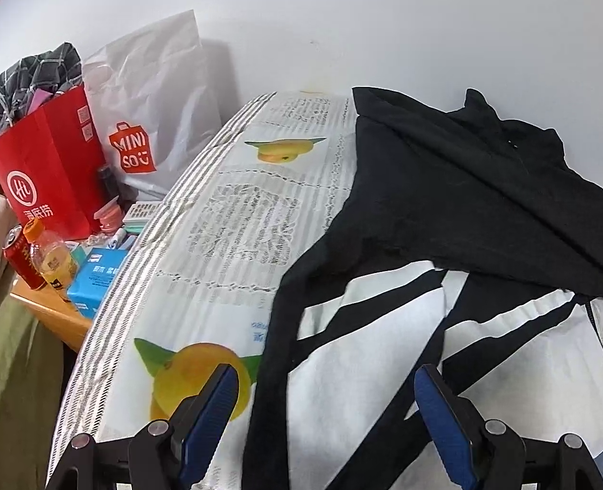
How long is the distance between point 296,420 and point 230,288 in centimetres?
9.3

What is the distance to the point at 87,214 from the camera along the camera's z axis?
0.422 metres

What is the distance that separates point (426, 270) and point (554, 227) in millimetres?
216

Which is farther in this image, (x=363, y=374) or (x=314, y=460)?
(x=363, y=374)

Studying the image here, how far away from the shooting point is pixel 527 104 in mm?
358

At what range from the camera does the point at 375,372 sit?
130mm

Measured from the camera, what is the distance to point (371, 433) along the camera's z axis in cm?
10.7

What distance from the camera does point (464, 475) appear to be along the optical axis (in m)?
0.050

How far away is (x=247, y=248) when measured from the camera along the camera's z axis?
0.202 meters

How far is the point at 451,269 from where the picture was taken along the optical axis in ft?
0.626

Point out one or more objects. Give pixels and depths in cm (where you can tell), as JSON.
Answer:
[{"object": "blue tissue pack", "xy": [97, 280], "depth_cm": 31.5}, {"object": "table", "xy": [217, 256], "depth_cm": 19.7}, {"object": "red paper bag", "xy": [49, 165]}, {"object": "red can", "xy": [21, 256]}, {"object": "drink bottle", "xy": [52, 261]}, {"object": "white plastic bag", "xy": [159, 98], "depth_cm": 36.9}]

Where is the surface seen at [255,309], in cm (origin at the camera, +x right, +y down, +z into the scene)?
(-2.7, 3.7, 16.9)

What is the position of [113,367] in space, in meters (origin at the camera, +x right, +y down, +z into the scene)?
(-0.114, 0.066, 0.138)

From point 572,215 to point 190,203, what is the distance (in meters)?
0.466

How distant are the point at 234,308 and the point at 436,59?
0.461 m

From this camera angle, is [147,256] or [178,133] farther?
[178,133]

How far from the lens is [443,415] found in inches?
2.85

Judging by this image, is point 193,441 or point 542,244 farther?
point 542,244
